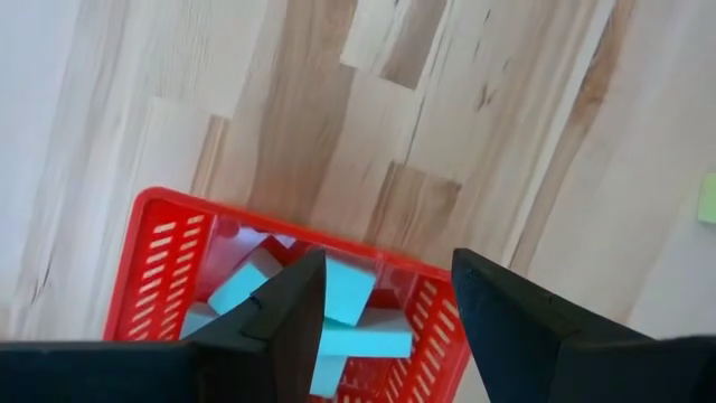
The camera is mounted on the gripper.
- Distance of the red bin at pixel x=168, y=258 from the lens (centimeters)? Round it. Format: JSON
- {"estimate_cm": 17}
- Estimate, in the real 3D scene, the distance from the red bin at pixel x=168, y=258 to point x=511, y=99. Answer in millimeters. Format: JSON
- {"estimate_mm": 197}
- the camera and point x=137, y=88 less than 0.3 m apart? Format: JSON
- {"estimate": true}
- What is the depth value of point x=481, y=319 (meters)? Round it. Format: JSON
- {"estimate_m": 0.09}
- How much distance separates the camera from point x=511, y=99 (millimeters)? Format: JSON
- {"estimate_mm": 202}
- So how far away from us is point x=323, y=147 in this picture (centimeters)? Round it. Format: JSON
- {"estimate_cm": 20}
